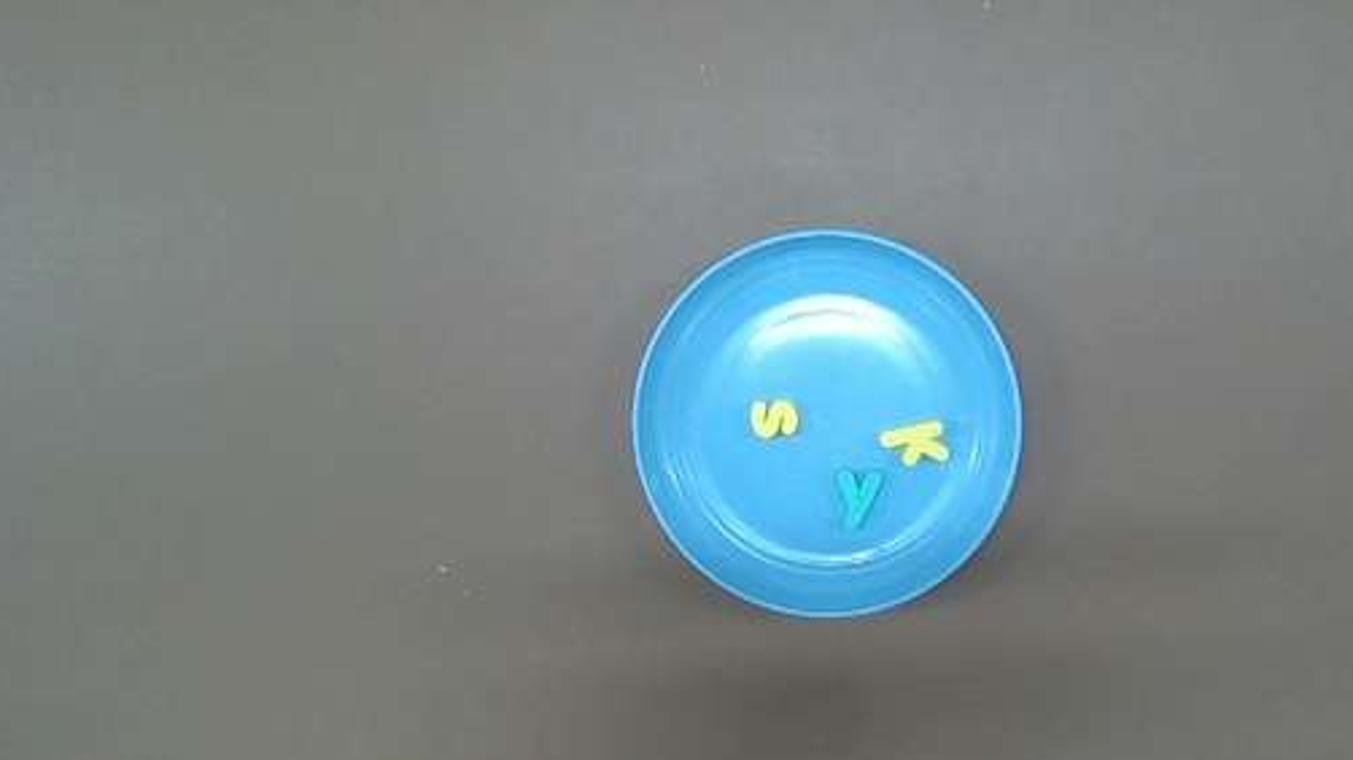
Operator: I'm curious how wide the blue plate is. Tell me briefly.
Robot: Side to side, the width of the blue plate is about 198 mm.
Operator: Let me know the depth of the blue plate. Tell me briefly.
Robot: In this image, the depth of the blue plate is roughly 551 mm.
